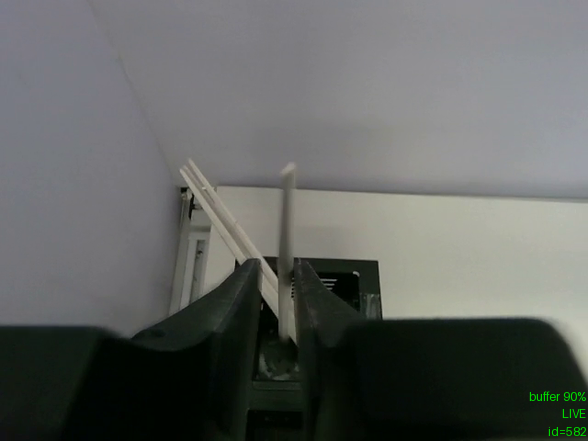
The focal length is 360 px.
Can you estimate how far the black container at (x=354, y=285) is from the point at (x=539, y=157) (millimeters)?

274 mm

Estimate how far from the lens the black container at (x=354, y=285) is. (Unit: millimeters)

Around 268 mm.

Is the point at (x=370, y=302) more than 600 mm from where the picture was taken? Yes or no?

No.

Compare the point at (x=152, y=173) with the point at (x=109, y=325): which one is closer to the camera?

I'd say the point at (x=109, y=325).

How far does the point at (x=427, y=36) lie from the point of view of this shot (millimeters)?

Roughly 254 mm.

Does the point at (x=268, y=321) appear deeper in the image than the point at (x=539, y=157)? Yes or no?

No.

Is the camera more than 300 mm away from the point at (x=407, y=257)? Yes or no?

Yes.

